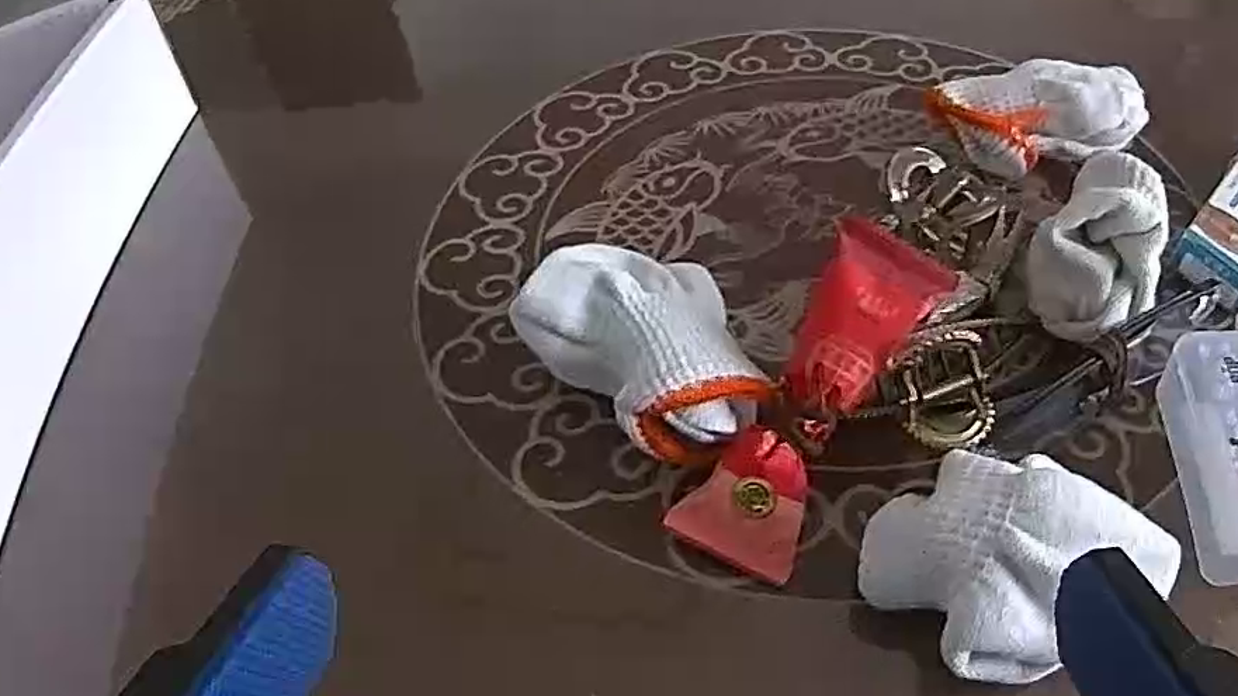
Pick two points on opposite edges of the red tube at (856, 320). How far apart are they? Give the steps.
Physical size ≈ 6.4 cm
Opposite edges: (804, 408), (904, 242)
Size in the image = √((904 - 804)² + (408 - 242)²) = 194 px
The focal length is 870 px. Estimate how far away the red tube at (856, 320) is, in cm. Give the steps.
Distance from the camera = focal length · physical size / size in the image = 870 · 6.4 / 194 = 28.7 cm
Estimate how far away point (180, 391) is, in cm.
33.3
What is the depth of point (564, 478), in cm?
29.5
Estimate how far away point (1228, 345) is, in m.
0.268
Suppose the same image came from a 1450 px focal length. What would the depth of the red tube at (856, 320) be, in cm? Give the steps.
Distance from the camera = focal length · physical size / size in the image = 1450 · 6.4 / 194 = 47.8 cm
